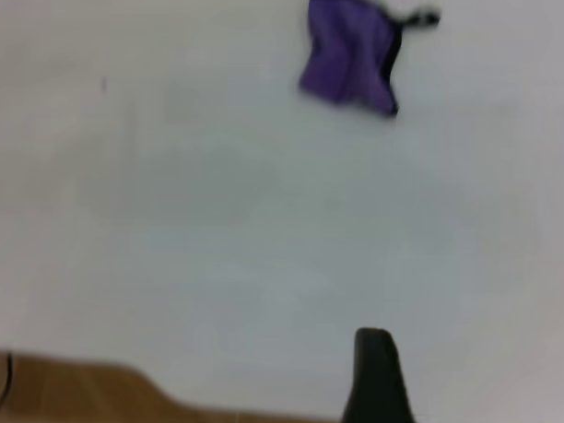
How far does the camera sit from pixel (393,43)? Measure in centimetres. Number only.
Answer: 53.5
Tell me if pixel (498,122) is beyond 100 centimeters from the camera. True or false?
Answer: False
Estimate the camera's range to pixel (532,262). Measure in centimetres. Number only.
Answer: 46.7
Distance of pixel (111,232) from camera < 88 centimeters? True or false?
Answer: True
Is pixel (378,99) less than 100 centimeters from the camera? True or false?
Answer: True
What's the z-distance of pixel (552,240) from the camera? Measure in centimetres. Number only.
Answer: 47.4
